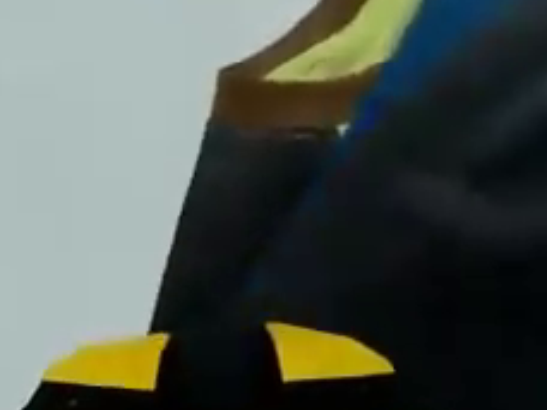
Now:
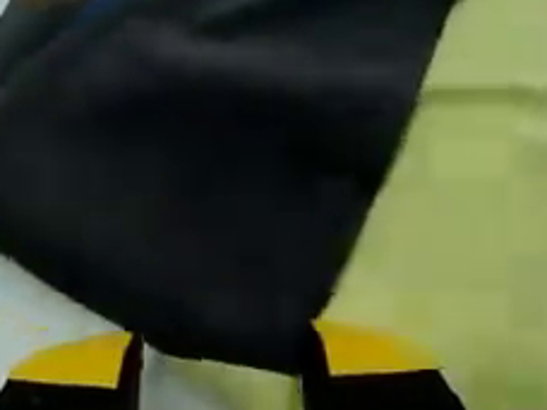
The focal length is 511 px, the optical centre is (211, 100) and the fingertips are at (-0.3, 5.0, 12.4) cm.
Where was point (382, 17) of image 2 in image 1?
out of view
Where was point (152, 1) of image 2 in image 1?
[405, 142]
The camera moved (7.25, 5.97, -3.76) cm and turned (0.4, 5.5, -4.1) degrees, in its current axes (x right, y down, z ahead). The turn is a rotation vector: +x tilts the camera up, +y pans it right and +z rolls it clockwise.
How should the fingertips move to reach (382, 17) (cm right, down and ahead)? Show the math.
In image 1: out of view, so can't triangulate
Estimated depth ≈ 19.4 cm
Right of the camera ≈ 6.8 cm
Down from the camera ≈ -3.3 cm
Offset = (right, down, depth) − fingertips = (6.8, -3.3, 19.4) − (-0.3, 5.0, 12.4) = (7.1, -8.3, 7.0) cm
Between the fingers? no
